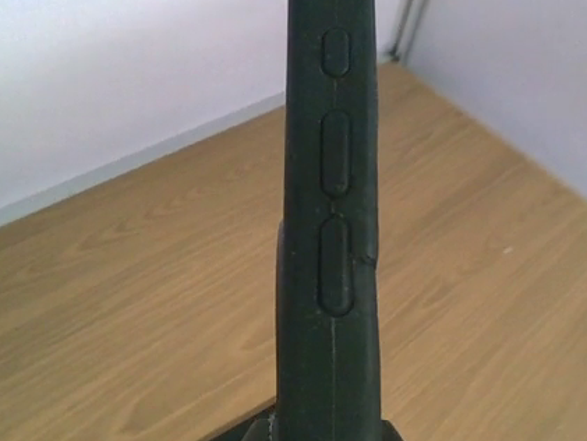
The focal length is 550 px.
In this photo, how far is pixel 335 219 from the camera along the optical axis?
0.064 meters

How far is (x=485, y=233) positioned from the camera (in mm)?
582

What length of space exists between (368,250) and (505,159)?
66.7 centimetres

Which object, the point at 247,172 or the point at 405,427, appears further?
the point at 247,172

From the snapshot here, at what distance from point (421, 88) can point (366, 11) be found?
714 mm

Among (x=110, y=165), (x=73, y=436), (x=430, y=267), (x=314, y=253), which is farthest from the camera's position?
(x=110, y=165)

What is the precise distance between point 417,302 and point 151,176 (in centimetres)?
29.3

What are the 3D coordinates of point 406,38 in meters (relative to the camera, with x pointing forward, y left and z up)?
(0.812, -0.167, 0.266)

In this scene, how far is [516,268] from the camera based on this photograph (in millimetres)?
554

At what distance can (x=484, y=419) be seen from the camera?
0.437m

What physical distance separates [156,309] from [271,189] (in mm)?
182

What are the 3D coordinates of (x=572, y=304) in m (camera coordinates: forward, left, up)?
(0.533, -0.282, -0.085)

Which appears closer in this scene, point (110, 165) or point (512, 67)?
point (110, 165)

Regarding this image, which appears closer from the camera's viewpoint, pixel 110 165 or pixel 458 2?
pixel 110 165

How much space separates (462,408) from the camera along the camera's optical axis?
1.446 ft

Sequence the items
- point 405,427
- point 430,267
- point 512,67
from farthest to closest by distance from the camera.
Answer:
point 512,67 > point 430,267 > point 405,427

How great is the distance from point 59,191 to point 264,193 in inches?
7.84

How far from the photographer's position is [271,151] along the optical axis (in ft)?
2.033

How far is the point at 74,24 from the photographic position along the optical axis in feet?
1.545

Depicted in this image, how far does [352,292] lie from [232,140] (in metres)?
0.574

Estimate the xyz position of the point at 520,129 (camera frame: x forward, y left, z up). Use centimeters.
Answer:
(74.3, -31.2, 12.5)

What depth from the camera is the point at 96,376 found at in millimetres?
419

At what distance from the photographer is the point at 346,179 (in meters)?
0.065
